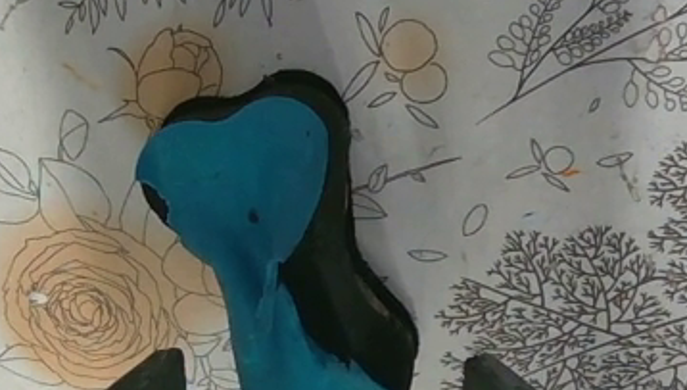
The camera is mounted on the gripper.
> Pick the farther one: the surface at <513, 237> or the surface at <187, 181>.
the surface at <513, 237>
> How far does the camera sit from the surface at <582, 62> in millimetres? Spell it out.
one hundred fifty-six millimetres
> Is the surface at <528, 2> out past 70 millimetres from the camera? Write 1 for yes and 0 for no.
1
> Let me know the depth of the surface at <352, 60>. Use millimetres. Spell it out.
one hundred fifty-eight millimetres
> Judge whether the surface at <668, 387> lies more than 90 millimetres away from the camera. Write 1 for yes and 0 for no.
1
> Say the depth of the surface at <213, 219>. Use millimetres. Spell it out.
one hundred forty-five millimetres
